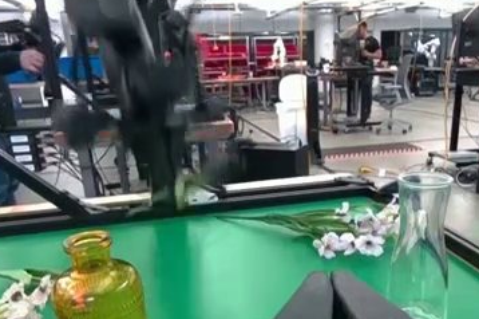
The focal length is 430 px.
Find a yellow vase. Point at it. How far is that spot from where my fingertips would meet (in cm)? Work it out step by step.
Where the fingertips would meet: at (321, 293), depth ≈ 10.9 cm
Yellow vase: at (101, 311), depth ≈ 32.0 cm
Forward = object depth − fingertip depth = 32.0 − 10.9 = 21.1 cm
Right of the fingertips ≈ -14.3 cm
Down from the fingertips ≈ 5.0 cm
Straight-line distance = √(forward² + right² + down²) = √(21.1² + (-14.3)² + 5.0²) = 26.0 cm
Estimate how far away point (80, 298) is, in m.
0.316
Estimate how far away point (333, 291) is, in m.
0.092
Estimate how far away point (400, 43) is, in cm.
517.5
